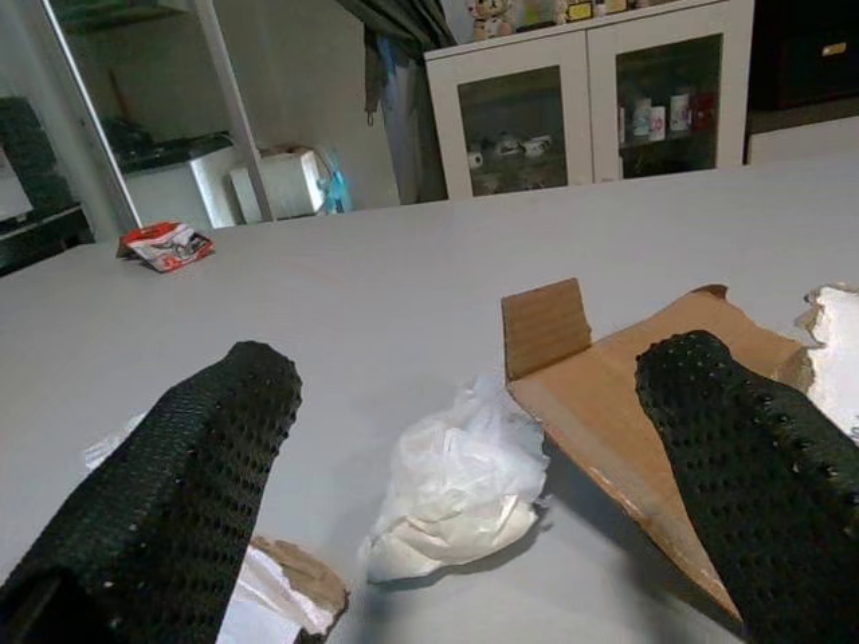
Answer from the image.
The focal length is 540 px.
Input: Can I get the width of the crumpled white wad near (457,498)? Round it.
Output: About 4cm
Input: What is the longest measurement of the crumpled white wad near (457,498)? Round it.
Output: About 7cm
